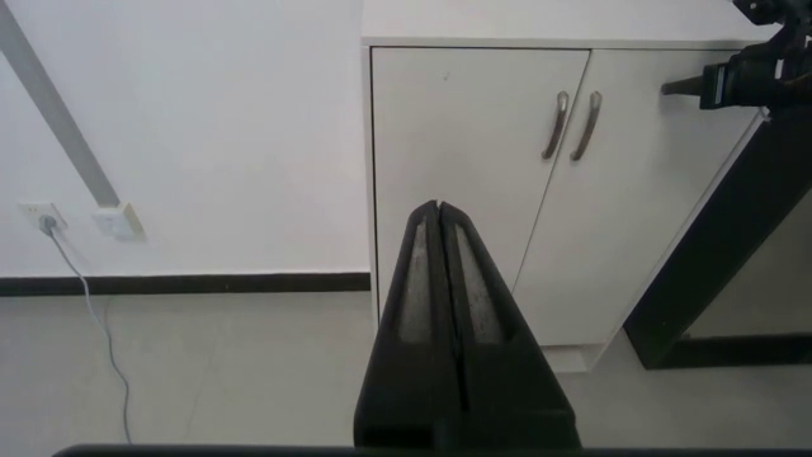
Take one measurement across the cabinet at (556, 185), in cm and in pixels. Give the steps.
Actual size ≈ 56.9 cm
Endpoints: (368, 185), (714, 185)
Apparent size = 714 − 368 = 346 px
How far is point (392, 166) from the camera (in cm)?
60.2
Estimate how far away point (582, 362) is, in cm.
114.5
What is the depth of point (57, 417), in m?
1.020
